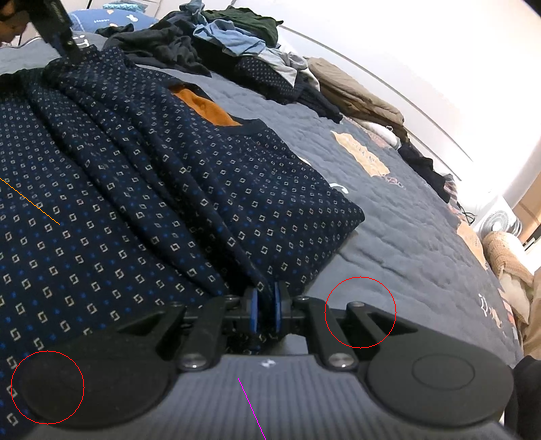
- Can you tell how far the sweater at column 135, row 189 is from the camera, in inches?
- about 6.0 inches
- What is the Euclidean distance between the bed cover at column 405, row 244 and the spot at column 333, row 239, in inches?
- about 7.5 inches
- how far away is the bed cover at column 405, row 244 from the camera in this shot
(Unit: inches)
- about 13.4 inches
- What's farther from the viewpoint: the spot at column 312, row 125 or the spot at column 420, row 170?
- the spot at column 420, row 170
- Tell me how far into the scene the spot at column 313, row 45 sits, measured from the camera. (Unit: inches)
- about 50.0 inches
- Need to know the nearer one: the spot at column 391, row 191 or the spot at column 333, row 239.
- the spot at column 333, row 239
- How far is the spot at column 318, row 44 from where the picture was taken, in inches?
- about 49.5 inches
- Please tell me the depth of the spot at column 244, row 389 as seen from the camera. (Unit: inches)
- about 1.9 inches
